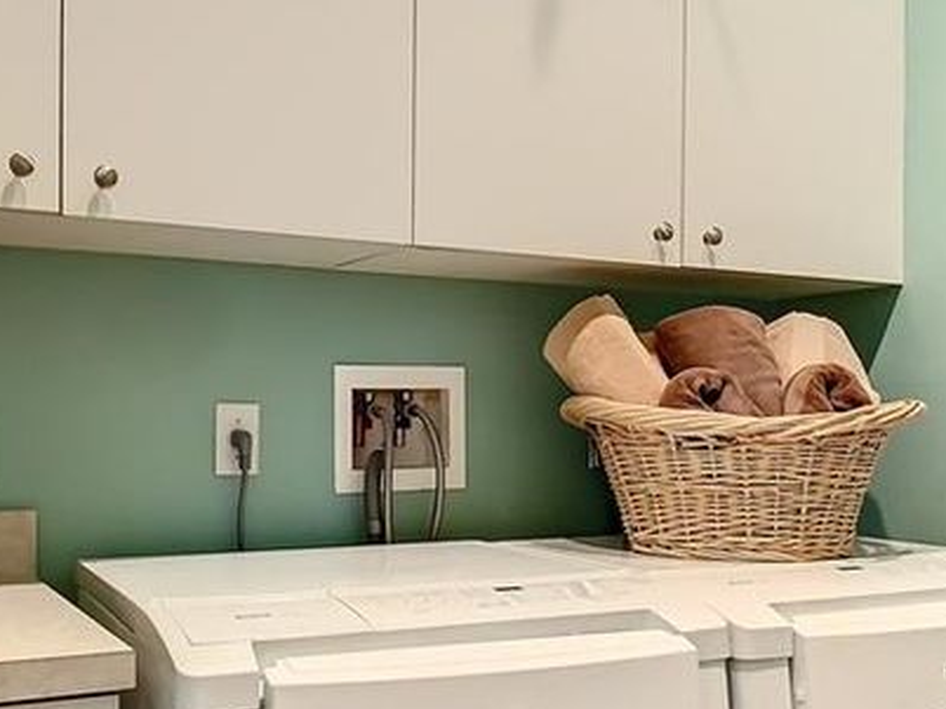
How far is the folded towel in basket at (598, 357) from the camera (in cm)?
189.0
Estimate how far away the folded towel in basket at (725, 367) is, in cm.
189.5
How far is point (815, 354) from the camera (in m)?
1.99
